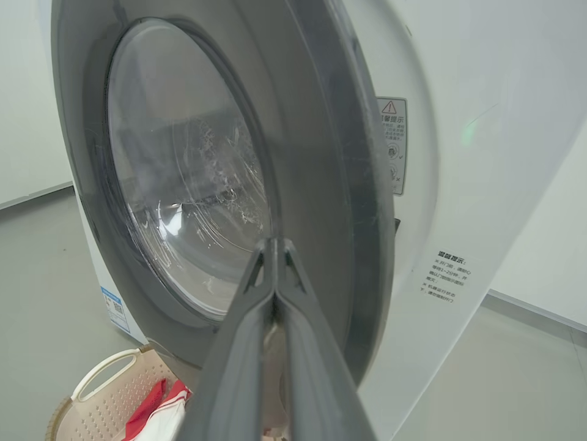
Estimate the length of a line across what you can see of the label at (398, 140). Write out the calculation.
Real span ≈ 6.6 cm
Opposite edges: (391, 97), (404, 177)
Span in the image = sqrt((404 - 391)^2 + (177 - 97)^2) = 81 px
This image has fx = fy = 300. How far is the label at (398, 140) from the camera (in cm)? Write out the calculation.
Depth = focal length * real span / span in the image = 300 * 6.6 / 81 = 24.4 cm
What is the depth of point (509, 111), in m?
0.195
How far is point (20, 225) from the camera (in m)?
1.012
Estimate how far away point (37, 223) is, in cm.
103.6
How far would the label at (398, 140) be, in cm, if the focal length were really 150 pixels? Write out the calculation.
Depth = focal length * real span / span in the image = 150 * 6.6 / 81 = 12.2 cm
